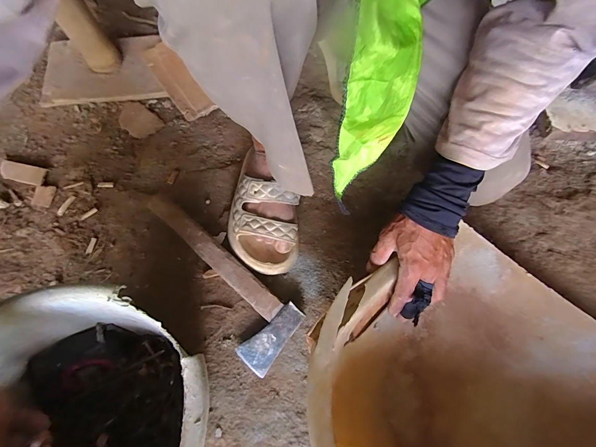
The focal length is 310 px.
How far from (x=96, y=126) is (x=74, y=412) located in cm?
51.0

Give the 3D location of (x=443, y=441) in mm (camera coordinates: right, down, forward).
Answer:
(191, 287, 412)

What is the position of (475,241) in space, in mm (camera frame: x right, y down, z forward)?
(261, 26, 461)

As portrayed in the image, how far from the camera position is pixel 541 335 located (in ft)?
1.463

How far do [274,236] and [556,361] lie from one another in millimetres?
432

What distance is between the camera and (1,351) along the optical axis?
32.2 cm

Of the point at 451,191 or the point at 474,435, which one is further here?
the point at 474,435

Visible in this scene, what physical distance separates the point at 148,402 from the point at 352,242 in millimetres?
364

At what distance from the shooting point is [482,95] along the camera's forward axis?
0.336m

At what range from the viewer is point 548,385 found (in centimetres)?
42.7

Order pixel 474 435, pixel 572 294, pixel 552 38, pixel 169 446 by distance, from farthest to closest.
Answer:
pixel 572 294, pixel 474 435, pixel 169 446, pixel 552 38

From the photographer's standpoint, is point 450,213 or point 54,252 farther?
point 54,252

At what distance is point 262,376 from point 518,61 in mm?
480

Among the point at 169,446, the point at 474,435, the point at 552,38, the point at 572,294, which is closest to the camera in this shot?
the point at 552,38

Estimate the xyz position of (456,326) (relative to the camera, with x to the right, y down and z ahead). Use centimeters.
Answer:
(22.9, 14.8, 45.2)

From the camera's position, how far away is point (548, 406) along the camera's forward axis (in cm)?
42.2

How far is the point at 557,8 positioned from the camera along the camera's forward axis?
27.1cm

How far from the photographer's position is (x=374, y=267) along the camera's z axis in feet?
1.376

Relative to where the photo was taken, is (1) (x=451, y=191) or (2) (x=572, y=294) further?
(2) (x=572, y=294)

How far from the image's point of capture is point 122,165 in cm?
60.0

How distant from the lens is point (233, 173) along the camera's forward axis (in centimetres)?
58.5

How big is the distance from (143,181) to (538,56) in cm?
59.1

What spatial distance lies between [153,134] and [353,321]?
52.8 cm
